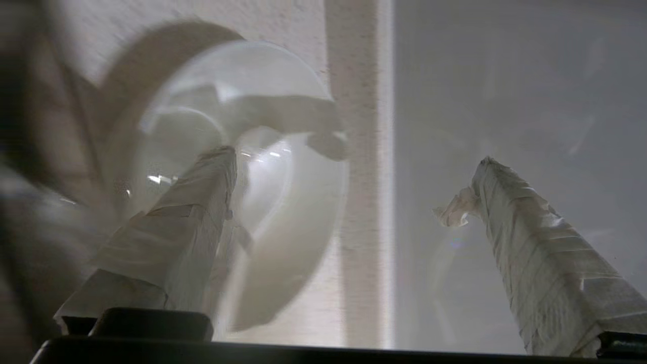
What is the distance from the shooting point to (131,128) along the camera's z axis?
5.66 inches

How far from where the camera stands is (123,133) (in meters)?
0.14

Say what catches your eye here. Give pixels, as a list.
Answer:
- white spoon [283, 112]
- bowl [283, 227]
